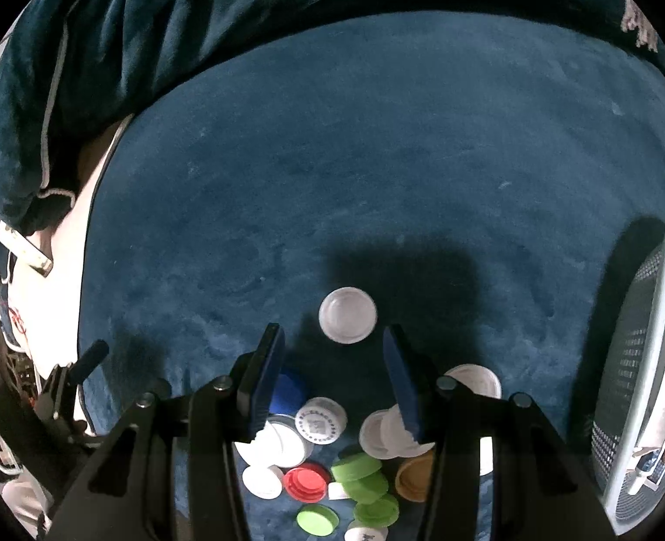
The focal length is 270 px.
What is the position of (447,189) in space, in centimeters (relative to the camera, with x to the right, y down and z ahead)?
(8.2, -5.8, 17.3)

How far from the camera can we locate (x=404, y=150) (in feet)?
0.60

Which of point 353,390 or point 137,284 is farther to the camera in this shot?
point 137,284

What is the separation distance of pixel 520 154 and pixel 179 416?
0.859 ft

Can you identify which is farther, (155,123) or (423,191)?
(155,123)

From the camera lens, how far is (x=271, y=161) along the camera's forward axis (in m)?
0.21

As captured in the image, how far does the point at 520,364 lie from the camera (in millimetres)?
140

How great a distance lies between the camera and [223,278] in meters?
0.20

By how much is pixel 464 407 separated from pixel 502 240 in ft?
0.44

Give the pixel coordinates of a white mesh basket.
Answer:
[639,382]

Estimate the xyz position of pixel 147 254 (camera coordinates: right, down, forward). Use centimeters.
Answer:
(-19.1, -1.7, 23.0)

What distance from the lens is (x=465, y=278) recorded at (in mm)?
160

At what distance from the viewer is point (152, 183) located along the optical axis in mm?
248

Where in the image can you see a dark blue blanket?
(116, 56)

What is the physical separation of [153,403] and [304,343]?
0.12 meters

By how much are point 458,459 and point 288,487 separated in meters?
0.15

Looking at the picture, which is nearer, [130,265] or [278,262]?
[278,262]

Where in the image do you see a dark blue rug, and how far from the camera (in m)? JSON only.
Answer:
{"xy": [334, 187], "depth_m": 0.192}

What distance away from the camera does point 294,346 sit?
180 mm

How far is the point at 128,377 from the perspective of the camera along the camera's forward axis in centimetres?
21.6
